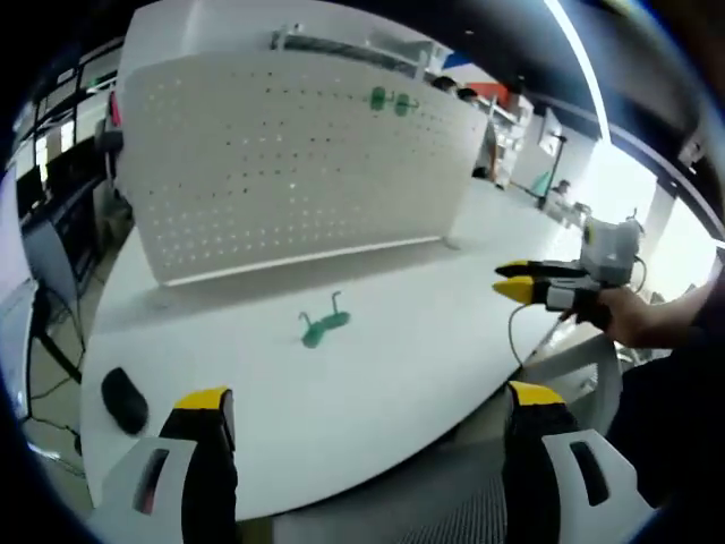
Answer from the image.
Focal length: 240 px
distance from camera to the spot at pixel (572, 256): 87.6 cm
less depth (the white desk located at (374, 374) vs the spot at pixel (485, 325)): the white desk located at (374, 374)
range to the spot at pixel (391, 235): 54.1 cm
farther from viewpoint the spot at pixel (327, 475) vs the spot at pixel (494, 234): the spot at pixel (494, 234)
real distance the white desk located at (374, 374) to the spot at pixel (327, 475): 14.6 cm
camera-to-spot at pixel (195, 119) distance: 20.6 cm
